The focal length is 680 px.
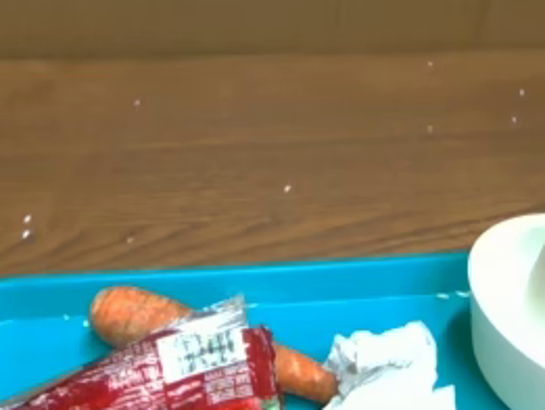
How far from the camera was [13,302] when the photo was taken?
1.085 feet

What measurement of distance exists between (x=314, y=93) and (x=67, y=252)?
26.4 centimetres

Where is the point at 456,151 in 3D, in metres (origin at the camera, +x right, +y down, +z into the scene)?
(0.134, -0.040, 0.499)

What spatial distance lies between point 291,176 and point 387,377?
0.668 feet

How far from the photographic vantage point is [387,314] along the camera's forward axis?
356 mm

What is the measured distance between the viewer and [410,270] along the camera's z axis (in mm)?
368

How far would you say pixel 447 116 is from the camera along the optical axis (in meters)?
0.546

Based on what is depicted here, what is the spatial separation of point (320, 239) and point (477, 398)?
0.129 m

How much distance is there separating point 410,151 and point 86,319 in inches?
10.47

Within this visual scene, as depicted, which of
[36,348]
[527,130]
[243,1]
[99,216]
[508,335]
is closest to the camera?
[508,335]

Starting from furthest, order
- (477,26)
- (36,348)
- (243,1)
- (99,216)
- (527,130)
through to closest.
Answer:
(477,26), (243,1), (527,130), (99,216), (36,348)

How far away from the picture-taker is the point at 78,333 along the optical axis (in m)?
0.330

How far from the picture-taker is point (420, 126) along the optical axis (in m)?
0.527

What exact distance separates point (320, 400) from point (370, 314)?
0.069 metres

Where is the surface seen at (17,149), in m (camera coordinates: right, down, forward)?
(-0.180, -0.039, 0.470)

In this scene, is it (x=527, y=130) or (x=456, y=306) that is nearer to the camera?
(x=456, y=306)

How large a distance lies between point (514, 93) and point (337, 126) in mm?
176

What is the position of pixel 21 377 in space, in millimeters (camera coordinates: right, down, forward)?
(-112, 76, 305)

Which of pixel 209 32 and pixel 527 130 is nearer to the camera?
pixel 527 130

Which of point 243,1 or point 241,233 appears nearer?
point 241,233

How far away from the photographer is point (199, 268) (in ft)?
1.160

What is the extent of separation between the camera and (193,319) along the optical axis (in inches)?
10.93

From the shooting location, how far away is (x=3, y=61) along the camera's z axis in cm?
58.5
